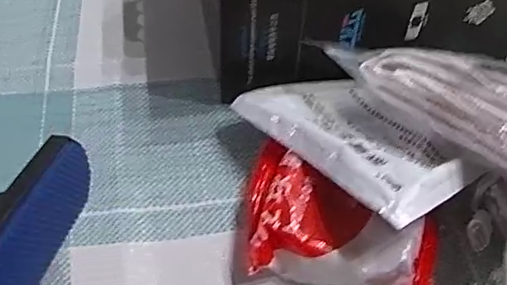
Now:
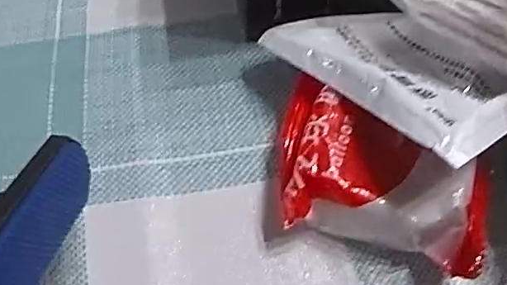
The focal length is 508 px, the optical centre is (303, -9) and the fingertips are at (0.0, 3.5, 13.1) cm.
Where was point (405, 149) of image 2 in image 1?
[358, 210]
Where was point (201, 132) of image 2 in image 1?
[177, 185]
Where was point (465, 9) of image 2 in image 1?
[418, 84]
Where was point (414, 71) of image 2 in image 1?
[370, 138]
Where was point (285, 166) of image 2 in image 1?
[251, 219]
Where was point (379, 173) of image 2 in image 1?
[334, 229]
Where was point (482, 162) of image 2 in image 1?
[431, 219]
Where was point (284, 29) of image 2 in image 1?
[255, 95]
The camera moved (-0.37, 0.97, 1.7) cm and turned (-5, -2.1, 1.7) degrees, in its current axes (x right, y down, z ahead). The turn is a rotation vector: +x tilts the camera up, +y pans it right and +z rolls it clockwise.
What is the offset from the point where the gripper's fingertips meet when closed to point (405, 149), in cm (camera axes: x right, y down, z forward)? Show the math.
Match in image 1: (358, 210)
Lens distortion: large, but it mostly cancels out here
Corrected for the turn = (358, 210) rotated by (5, 2.1, -1.7) degrees = (380, 158)
Disparity in x = 380 - 405 = -25 px
Pixels from centre = 380 - 303 = 77 px
Depth = (focal length * move right - pixels from centre * move ahead) / disparity = (508 * (-0.37) - 77 * 1.7) / (-25) = (-187.96 - 130.9) / (-25) = -318.86 / (-25) = 12.8 cm
Right of the camera ≈ 2.7 cm
Down from the camera ≈ 4.2 cm
From the fingertips = (right, down, depth) - fingertips = (2.7, 4.2, 12.8) - (0.0, 3.5, 13.1) = (2.7, 0.7, -0.3) cm
If I closed now, would that point be between the fingertips? maybe
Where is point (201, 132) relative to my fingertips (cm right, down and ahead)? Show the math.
Match in image 1: (177, 185)
Lens distortion: too large to triangulate
Depth by eye ≈ 16.1 cm
Right of the camera ≈ -3.4 cm
Down from the camera ≈ 4.7 cm
From the fingertips = (right, down, depth) - fingertips = (-3.4, 4.7, 16.1) - (0.0, 3.5, 13.1) = (-3.4, 1.2, 3.0) cm
If I closed now, would that point be between the fingertips? no
